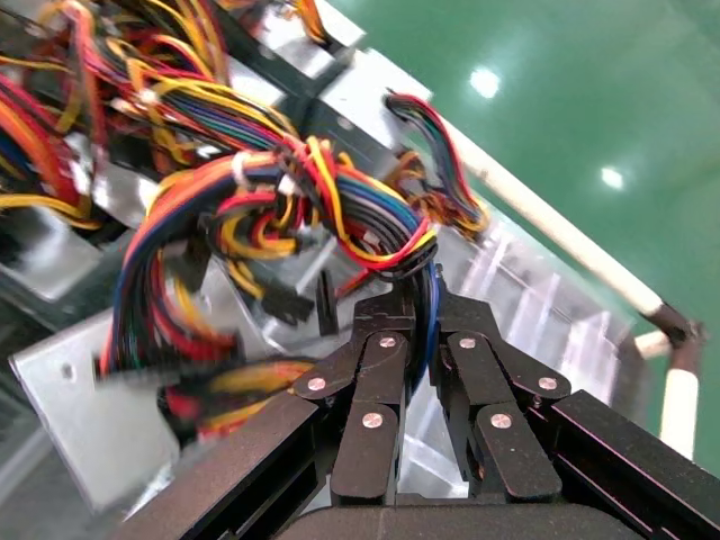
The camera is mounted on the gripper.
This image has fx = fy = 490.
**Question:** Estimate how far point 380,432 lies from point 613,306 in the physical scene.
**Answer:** 534 mm.

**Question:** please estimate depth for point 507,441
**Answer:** 83 mm.

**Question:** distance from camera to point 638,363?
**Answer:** 556 mm.

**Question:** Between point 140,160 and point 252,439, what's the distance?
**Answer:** 226 mm.

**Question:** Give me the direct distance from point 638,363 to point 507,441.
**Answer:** 567 mm.

